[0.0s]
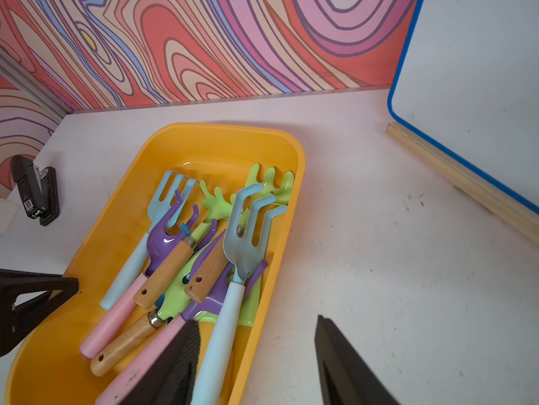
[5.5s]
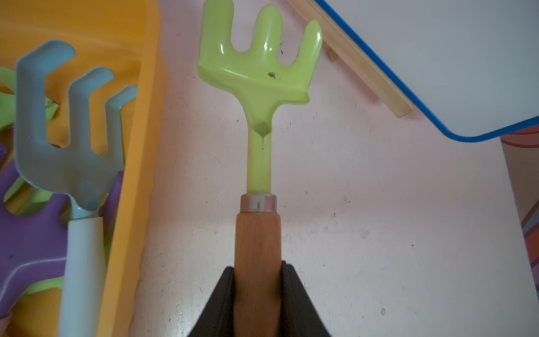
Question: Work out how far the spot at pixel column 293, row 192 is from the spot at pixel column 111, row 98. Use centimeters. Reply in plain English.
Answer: Somewhere around 18.6cm.

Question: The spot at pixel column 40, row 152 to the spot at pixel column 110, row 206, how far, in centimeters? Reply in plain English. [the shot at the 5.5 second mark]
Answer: approx 5.1cm

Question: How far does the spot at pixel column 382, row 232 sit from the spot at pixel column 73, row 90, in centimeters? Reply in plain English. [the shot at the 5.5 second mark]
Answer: Somewhere around 30.6cm.

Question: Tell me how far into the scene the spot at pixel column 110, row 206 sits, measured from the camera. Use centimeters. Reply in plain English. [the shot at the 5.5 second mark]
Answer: Roughly 14.4cm from the viewpoint.

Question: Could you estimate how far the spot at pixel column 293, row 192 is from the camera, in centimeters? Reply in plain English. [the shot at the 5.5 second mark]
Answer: It's 19.3cm away.

